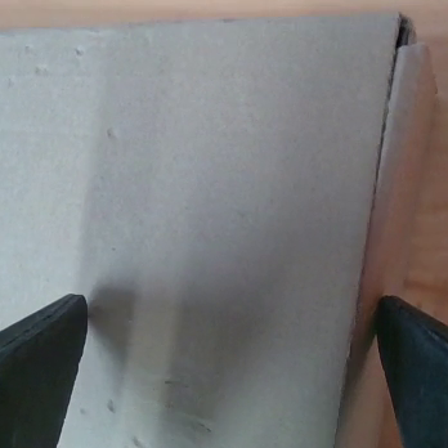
Fingertips: closer than 6 cm to the box at [209, 178]? Write 1 for yes and 0 for no. 1
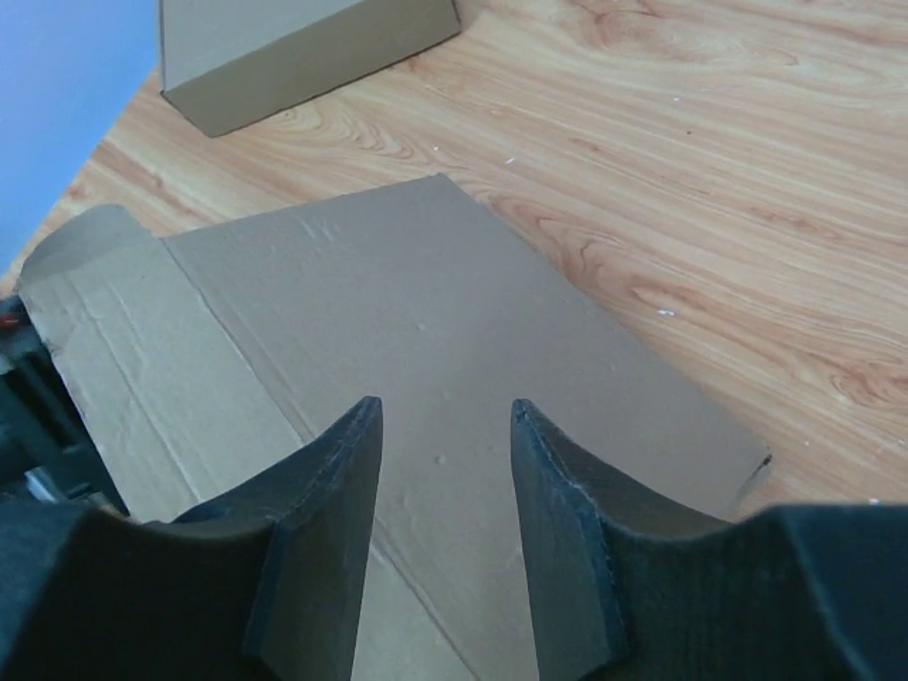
Fingertips: closer than 9 cm to the cardboard at [213, 346]? Write 1 for yes and 0 for no. 0
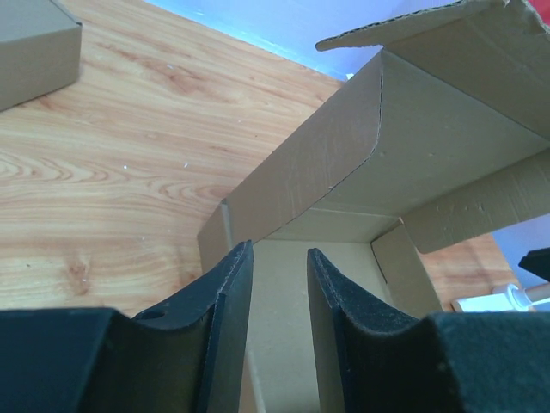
Fingertips: closer than 70 cm to the plain brown cardboard mailer box at [40, 34]? Write 1 for yes and 0 for no. 1
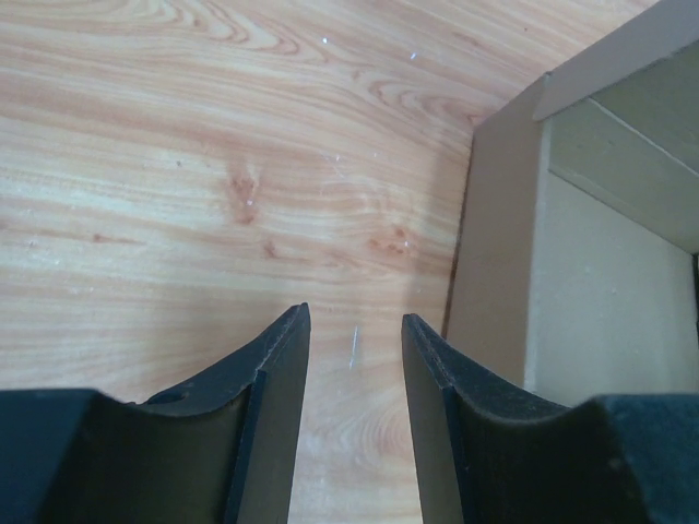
Fingertips: closer than 15 cm to the plain brown cardboard mailer box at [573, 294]? Write 1 for yes and 0 for no. 0
